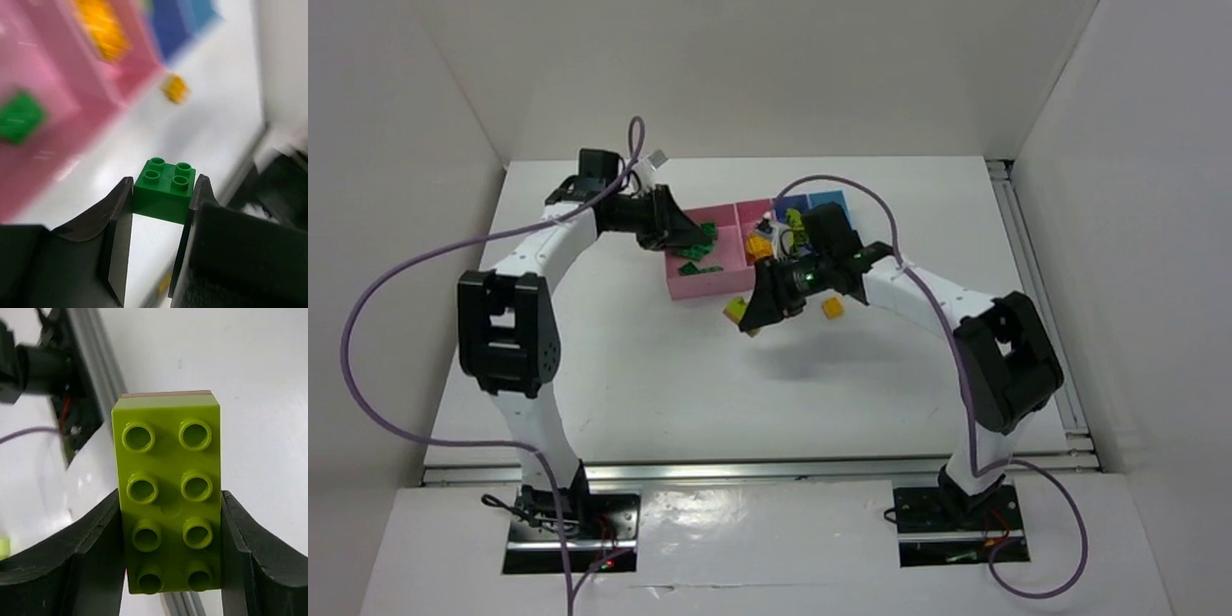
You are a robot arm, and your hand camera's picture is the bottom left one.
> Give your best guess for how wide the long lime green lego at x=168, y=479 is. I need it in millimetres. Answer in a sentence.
In reality, the long lime green lego at x=168, y=479 is 32 mm wide.
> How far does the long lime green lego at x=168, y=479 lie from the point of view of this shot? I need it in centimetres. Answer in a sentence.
The distance between the lens and the long lime green lego at x=168, y=479 is 11.8 cm.
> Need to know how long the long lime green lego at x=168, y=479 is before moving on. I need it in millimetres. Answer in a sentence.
Tip to tip, the long lime green lego at x=168, y=479 measures about 66 mm.
